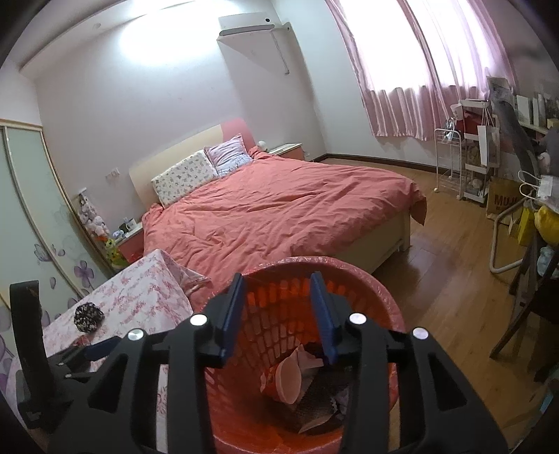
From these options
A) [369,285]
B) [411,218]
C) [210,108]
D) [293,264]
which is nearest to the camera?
[369,285]

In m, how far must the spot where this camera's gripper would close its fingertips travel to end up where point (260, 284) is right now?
0.207

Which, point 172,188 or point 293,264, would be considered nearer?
point 293,264

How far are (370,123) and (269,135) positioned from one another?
4.256 ft

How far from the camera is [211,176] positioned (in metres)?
2.140

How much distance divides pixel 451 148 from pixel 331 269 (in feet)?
6.735

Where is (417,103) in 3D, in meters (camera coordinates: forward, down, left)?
(1.455, -1.173, -1.311)

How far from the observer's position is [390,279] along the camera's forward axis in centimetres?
104.0

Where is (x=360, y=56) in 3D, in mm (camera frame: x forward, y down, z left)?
(1656, -1885, -894)

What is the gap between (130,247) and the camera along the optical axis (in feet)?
6.125

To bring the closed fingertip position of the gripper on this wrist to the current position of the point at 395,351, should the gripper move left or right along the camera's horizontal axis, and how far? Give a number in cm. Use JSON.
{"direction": "right", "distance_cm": 4.2}

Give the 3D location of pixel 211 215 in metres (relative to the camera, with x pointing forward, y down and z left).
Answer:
(1.373, -0.083, 0.438)

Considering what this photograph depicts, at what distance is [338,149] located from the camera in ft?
9.584

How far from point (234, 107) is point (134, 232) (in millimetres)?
1849

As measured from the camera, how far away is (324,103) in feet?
8.549

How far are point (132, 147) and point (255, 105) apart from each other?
159.2 cm

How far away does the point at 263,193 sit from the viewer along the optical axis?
1.375 meters

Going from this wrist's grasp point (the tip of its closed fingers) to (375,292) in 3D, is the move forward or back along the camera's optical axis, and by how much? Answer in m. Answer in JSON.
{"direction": "forward", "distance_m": 0.089}

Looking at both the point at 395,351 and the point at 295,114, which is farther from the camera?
the point at 295,114

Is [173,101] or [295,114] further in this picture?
[295,114]

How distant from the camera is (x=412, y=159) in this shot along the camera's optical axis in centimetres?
197.0

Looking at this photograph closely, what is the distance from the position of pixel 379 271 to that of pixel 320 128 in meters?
2.536

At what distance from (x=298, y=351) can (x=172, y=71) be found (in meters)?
2.820

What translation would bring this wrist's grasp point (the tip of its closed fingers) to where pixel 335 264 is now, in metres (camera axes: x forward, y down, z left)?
(0.146, 0.011, -0.074)

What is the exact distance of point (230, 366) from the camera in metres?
0.295

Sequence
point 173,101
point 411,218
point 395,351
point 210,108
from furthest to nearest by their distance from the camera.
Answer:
point 210,108
point 173,101
point 411,218
point 395,351

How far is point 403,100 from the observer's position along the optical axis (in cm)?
159.0
